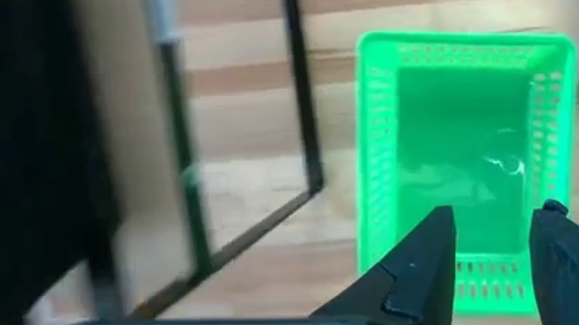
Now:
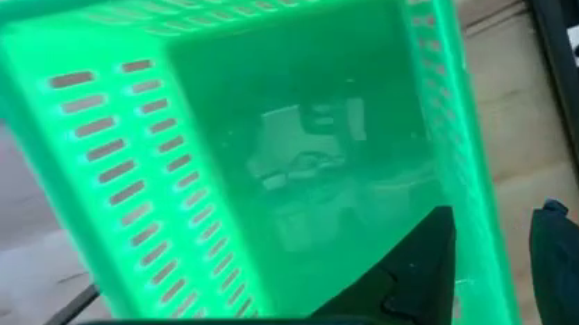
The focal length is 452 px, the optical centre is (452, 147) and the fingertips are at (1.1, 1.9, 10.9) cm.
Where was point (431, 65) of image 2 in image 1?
[544, 113]
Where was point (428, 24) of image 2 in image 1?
[552, 90]
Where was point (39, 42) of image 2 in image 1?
[377, 50]
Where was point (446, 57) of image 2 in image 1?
[563, 110]
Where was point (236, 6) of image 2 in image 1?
[445, 57]
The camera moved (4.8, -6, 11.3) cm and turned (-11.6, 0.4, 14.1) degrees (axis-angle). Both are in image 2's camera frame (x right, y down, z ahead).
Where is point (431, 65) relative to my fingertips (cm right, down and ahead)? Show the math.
Same point in image 1: (544, 113)
Lens distortion: small
With the camera's turn undone = (544, 113) rotated by (11.6, -0.4, -14.1) degrees = (521, -3)
Shift in x = 521 - 431 = 90 px
Pixels from centre = 521 - 452 = 69 px
Depth = (focal length × move right - pixels from centre × move ahead) / shift = (452 × 4.8 - 69 × 11.3) / 90 = (2169.6 - 779.7) / 90 = 1389.9 / 90 = 15.4 cm
Right of the camera = (x - centre x) × depth / focal length = (431 - 452) × 15.4 / 452 = -0.7 cm
Down from the camera = (y - centre y) × depth / focal length = (65 - 147) × 15.4 / 452 = -2.8 cm
Offset = (right, down, depth) - fingertips = (-0.7, -2.8, 15.4) - (1.1, 1.9, 10.9) = (-1.8, -4.7, 4.5) cm
If I closed now, would that point be between the fingertips? no
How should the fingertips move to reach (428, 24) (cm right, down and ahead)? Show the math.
Same point in image 1: (552, 90)
Lens distortion: small
With the camera's turn undone = (552, 90) rotated by (11.6, -0.4, -14.1) degrees = (525, -30)
Shift in x = 525 - 428 = 97 px
Pixels from centre = 525 - 452 = 73 px
Depth = (focal length × move right - pixels from centre × move ahead) / shift = (452 × 4.8 - 73 × 11.3) / 97 = (2169.6 - 824.9) / 97 = 1344.7 / 97 = 13.9 cm
Right of the camera = (x - centre x) × depth / focal length = (428 - 452) × 13.9 / 452 = -0.7 cm
Down from the camera = (y - centre y) × depth / focal length = (24 - 147) × 13.9 / 452 = -3.8 cm
Offset = (right, down, depth) - fingertips = (-0.7, -3.8, 13.9) - (1.1, 1.9, 10.9) = (-1.8, -5.7, 3.0) cm
If I closed now, would that point be between the fingertips? no
